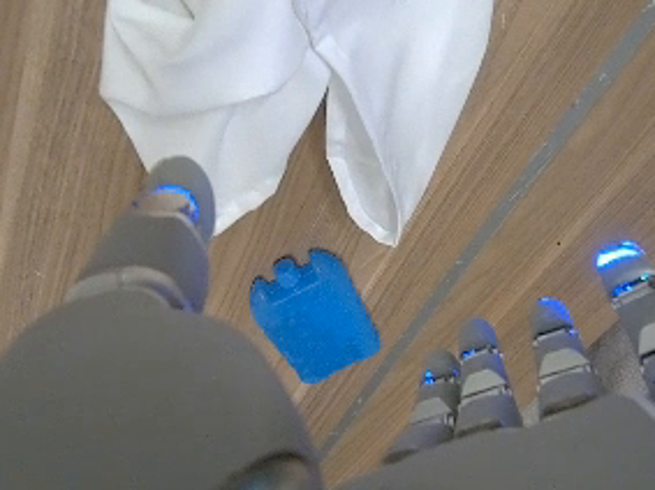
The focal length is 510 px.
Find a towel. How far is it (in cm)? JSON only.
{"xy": [295, 3], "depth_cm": 22.5}
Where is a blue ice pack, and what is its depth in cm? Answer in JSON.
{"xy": [313, 315], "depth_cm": 44.3}
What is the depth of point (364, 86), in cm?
28.7
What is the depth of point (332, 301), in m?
0.438
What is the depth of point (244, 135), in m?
0.288
